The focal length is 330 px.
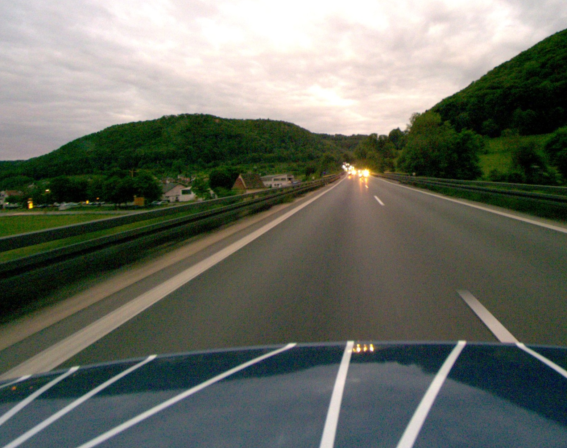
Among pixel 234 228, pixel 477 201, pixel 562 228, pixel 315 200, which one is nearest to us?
pixel 562 228

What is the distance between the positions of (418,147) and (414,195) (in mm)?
50545

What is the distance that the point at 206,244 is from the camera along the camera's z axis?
359 inches

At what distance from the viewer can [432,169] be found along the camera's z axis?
204ft

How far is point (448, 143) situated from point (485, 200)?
50.9 m

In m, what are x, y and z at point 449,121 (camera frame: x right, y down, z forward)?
(36.18, -21.97, 64.48)

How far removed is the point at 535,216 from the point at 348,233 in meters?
6.46

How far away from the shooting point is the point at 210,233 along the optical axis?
34.8ft

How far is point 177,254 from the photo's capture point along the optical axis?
8.19 m

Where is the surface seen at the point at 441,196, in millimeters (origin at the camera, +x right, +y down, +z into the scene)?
(10456, -1663, 20273)

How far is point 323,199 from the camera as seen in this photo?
69.6 ft

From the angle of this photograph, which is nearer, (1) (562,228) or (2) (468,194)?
(1) (562,228)

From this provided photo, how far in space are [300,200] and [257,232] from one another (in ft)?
35.6

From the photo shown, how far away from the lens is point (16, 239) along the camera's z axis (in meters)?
60.0

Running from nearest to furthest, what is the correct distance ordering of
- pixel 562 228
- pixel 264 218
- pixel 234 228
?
1. pixel 562 228
2. pixel 234 228
3. pixel 264 218

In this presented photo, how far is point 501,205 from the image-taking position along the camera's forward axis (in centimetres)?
1209

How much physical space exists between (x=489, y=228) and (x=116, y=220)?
8733cm

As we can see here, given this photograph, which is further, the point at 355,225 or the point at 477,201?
the point at 477,201

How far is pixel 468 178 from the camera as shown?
183 feet

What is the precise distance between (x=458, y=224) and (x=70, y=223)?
93.9 m

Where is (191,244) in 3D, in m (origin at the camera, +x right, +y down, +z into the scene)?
(-2.22, 0.47, 9.24)

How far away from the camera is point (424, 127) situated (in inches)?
2278

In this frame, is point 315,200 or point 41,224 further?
point 41,224
